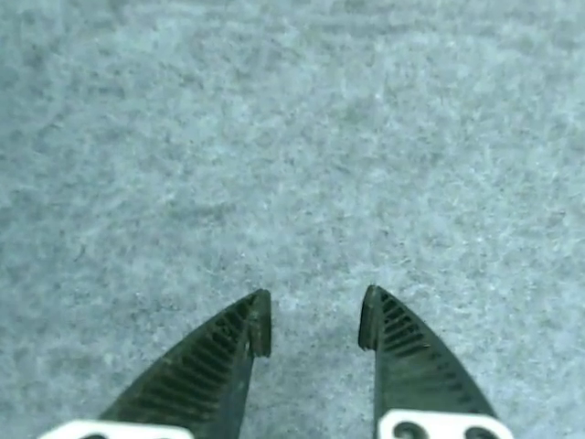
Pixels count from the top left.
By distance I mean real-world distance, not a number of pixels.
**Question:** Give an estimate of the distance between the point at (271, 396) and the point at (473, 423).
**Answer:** About 8 centimeters.

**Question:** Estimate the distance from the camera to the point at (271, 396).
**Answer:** About 14 centimeters from the camera.

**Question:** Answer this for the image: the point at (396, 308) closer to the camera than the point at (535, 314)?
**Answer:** Yes

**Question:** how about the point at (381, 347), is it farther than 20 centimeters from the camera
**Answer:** No

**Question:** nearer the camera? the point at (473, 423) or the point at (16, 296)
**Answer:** It's the point at (473, 423).

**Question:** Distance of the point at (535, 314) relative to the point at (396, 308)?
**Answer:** approx 6 centimeters

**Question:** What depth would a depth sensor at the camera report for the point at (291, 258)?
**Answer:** It's roughly 13 centimeters from the lens.

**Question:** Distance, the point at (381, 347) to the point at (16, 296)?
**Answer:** Roughly 11 centimeters in a straight line.

